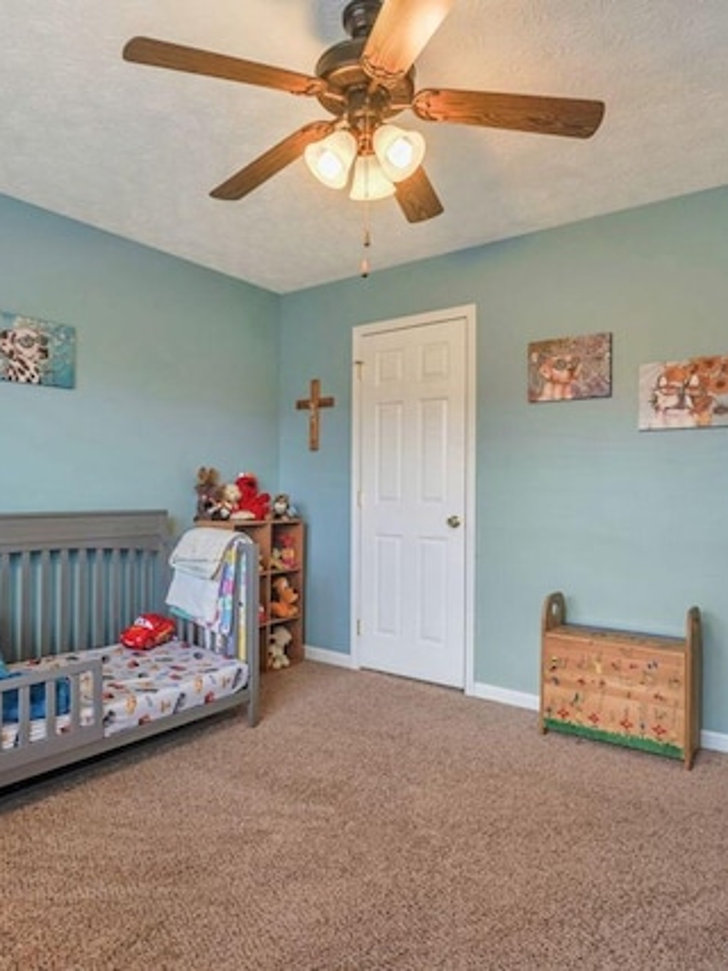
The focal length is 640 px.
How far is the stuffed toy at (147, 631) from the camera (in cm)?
316.4
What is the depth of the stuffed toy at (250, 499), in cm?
386.5
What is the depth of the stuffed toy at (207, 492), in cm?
375.8
